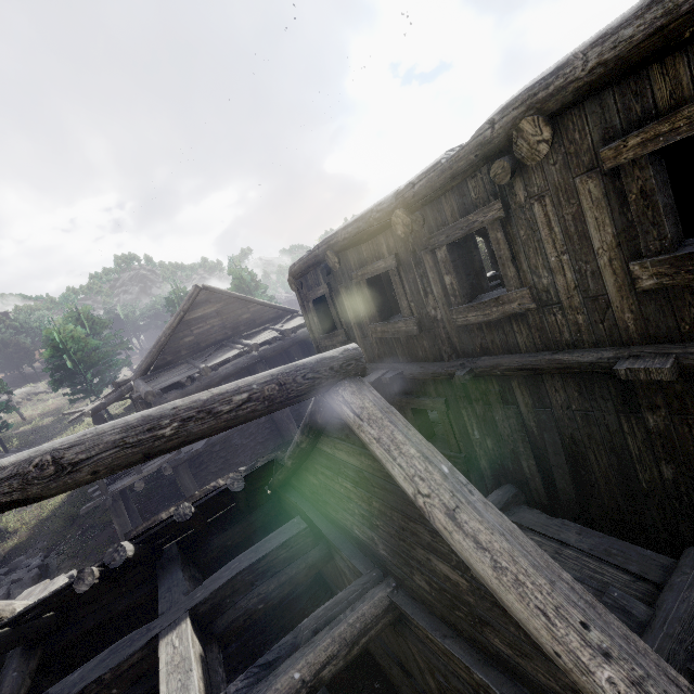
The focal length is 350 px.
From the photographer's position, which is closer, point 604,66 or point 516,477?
point 604,66

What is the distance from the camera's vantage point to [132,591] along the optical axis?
665 centimetres

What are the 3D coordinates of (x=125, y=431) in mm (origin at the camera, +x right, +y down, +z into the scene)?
(-1951, 739, 3053)

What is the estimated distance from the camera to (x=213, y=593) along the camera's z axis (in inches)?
199

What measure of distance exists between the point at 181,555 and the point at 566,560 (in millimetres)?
6533

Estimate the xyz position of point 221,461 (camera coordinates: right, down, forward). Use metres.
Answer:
(-5.81, 5.31, 16.09)

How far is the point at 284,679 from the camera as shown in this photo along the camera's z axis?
3.51m

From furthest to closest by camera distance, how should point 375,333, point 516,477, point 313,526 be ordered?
1. point 375,333
2. point 313,526
3. point 516,477

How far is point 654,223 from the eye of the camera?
10.4 feet

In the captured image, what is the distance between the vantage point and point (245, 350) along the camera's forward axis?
50.6ft

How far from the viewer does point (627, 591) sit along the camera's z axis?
354 cm

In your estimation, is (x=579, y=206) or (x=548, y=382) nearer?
(x=579, y=206)

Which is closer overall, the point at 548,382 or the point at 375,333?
the point at 548,382

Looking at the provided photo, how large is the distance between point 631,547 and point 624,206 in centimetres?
377

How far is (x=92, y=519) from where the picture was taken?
16.1 meters

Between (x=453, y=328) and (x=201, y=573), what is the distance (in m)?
7.22

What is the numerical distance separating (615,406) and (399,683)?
22.6ft

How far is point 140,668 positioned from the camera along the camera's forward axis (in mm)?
4578

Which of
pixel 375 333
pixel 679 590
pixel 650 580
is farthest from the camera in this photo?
pixel 375 333

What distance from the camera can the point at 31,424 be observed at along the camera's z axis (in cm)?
3831

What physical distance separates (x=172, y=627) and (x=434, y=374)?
5298 millimetres

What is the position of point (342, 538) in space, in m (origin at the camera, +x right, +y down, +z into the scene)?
(-0.07, 2.91, 5.27)

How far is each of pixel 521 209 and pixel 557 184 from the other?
454 millimetres
